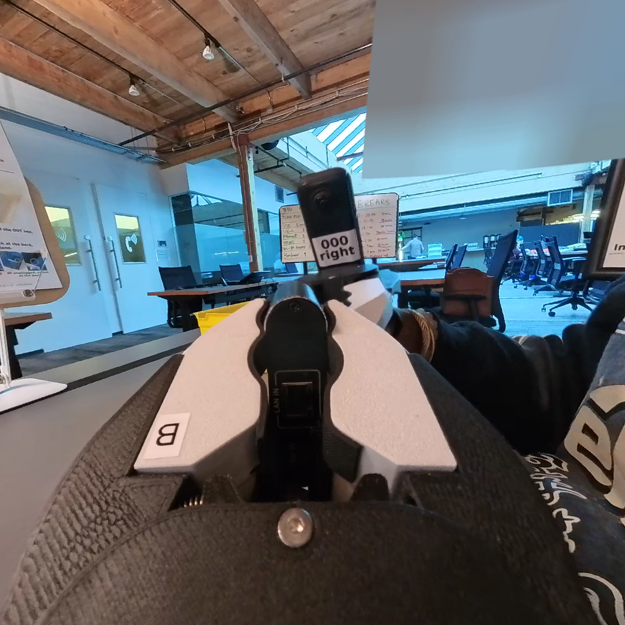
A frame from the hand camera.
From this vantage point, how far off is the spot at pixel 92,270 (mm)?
4342

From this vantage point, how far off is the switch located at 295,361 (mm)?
102

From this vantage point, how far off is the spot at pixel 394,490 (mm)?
63

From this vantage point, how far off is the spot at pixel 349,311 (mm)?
116

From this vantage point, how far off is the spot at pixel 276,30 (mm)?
3364

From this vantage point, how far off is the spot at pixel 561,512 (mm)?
185

